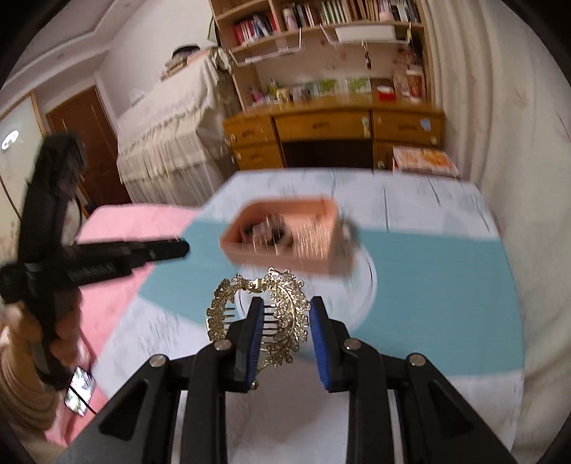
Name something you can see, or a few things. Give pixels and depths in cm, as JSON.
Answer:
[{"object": "gold leaf hair comb", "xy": [281, 314], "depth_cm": 12.7}]

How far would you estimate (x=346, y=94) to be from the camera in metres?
1.09

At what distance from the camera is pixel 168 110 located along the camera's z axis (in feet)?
3.90

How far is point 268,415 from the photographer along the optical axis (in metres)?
0.18

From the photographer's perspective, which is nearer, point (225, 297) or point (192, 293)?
point (225, 297)

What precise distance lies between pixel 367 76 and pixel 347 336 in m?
1.54

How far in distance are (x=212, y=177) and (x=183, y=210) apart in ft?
1.94

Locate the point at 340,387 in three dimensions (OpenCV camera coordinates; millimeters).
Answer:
(20, 52, 66)

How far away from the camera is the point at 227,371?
69mm

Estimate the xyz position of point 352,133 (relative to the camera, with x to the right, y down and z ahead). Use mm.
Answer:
(311, -531, 903)

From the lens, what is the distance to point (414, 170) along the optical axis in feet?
2.10

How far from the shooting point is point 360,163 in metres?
1.05

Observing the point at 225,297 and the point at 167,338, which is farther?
the point at 167,338

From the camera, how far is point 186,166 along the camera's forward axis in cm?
133.0

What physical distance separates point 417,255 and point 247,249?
0.831 ft

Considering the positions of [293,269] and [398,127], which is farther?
[398,127]

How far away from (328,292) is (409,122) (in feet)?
2.96

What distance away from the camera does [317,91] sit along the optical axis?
1.23 metres
